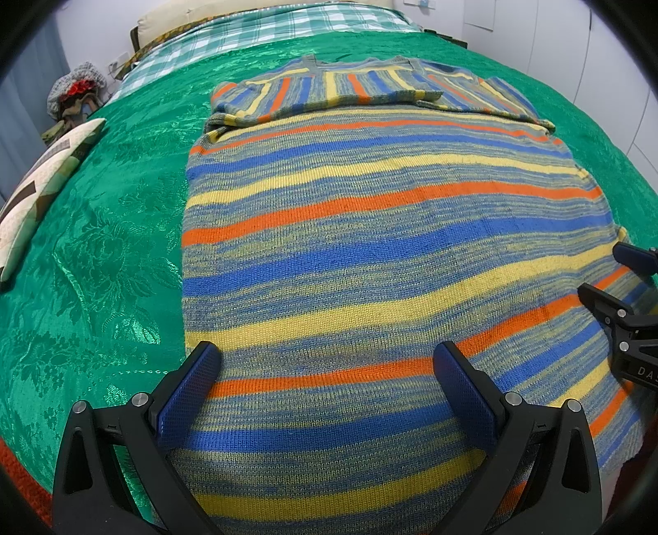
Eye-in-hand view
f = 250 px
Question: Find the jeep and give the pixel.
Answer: I'd need a view that shows the jeep, and this one doesn't.

Question: Guess how far point <533, 336> is from the lens. Report lengths in inches. Reply in plain English.
Answer: 3.1 inches.

Question: Locate the knitted sweater with one point.
Answer: <370, 230>

